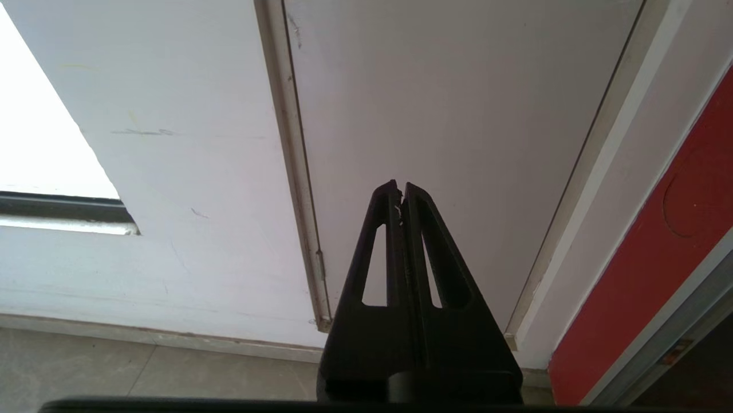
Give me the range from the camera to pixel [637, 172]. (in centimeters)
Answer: Looks like 62.2 centimeters.
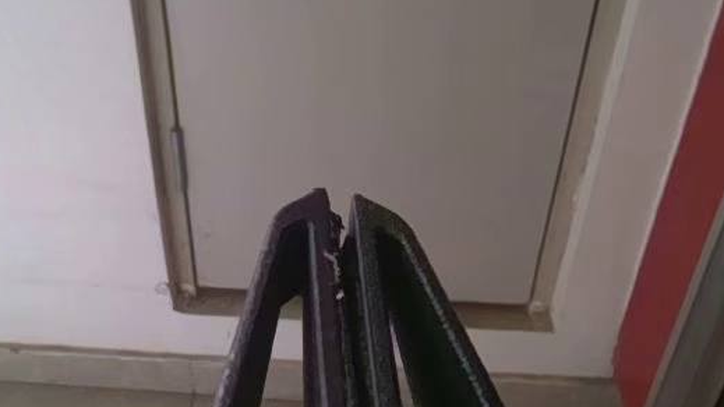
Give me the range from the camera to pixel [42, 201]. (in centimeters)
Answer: Looks like 122.3 centimeters.
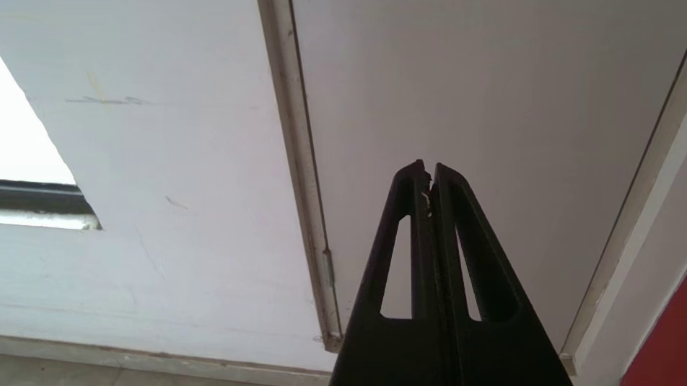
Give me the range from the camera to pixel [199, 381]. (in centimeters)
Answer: Looks like 123.7 centimeters.
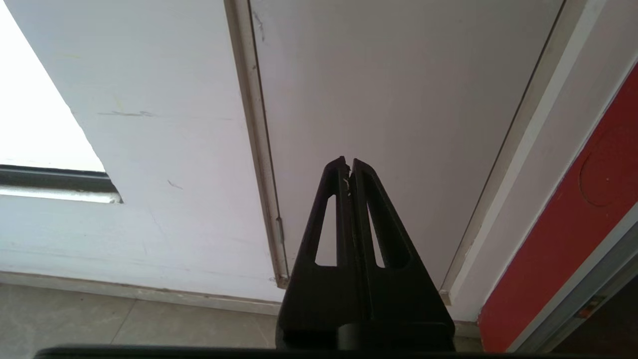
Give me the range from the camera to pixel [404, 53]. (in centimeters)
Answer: Looks like 57.8 centimeters.
